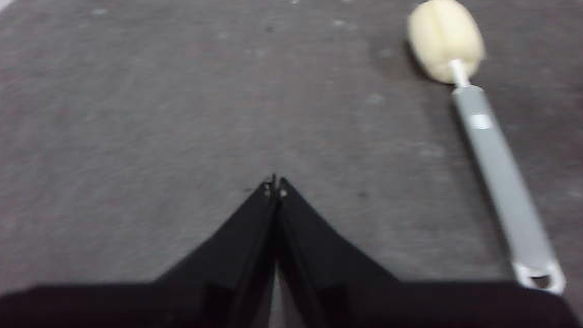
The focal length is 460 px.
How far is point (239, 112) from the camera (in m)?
0.37
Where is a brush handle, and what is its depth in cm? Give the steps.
Position in the image: (532, 255)
Edges: (491, 197), (524, 183)
Apparent span = √((524 - 491)² + (197 - 183)²) = 36 px
Actual span ≈ 2.0 cm
Distance from the camera = focal length · actual span / apparent span = 460 · 2.0 / 36 = 25.6 cm
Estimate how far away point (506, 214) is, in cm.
25.7
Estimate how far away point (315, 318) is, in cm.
7.6
